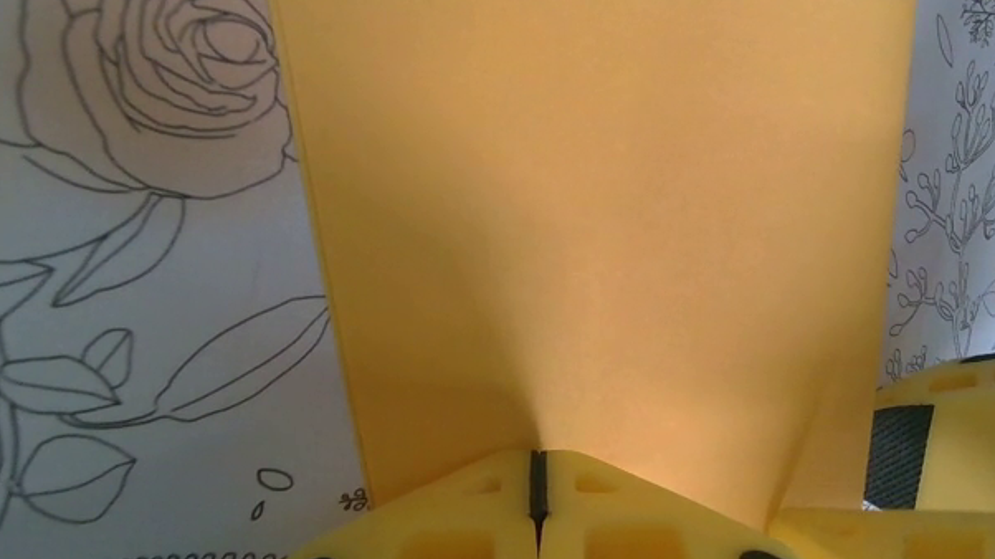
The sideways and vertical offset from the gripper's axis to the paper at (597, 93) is 0.7 centimeters right and 5.4 centimeters up.
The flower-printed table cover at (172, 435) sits 5.0 centimeters from the gripper's fingertips.
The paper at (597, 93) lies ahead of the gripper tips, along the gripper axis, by 1.2 centimeters.
